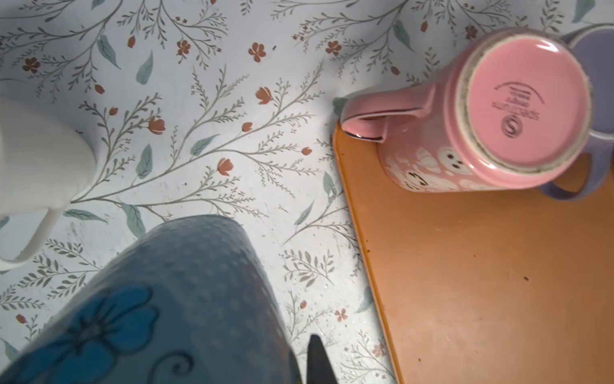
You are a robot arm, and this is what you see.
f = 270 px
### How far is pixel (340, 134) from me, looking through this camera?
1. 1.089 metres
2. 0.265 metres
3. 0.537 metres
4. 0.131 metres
2

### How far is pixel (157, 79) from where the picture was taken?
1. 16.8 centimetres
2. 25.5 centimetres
2

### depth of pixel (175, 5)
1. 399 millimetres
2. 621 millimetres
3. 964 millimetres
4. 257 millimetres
4

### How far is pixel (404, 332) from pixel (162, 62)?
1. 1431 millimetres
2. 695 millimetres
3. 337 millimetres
3

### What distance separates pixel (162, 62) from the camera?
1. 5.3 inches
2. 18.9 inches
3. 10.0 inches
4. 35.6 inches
3

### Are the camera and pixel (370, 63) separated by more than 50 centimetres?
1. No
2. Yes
1

